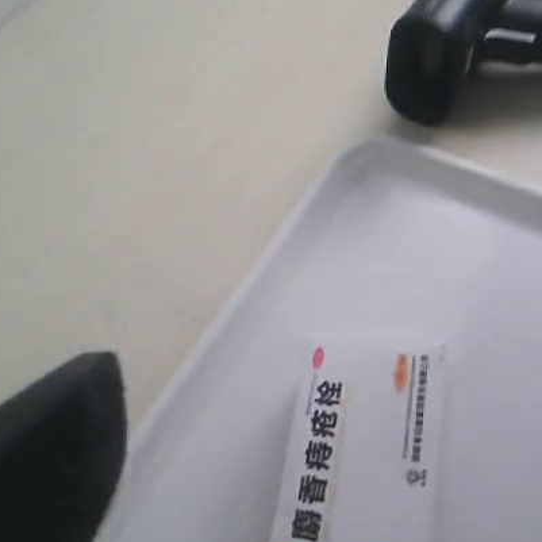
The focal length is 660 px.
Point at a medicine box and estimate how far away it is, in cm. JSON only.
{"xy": [362, 461], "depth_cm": 23.7}
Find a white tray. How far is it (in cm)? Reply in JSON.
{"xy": [531, 299], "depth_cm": 31.2}
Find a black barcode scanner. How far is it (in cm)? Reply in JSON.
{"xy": [477, 20], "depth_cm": 33.1}
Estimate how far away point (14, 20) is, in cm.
46.8
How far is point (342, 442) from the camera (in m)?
0.241
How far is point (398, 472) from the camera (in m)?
0.235
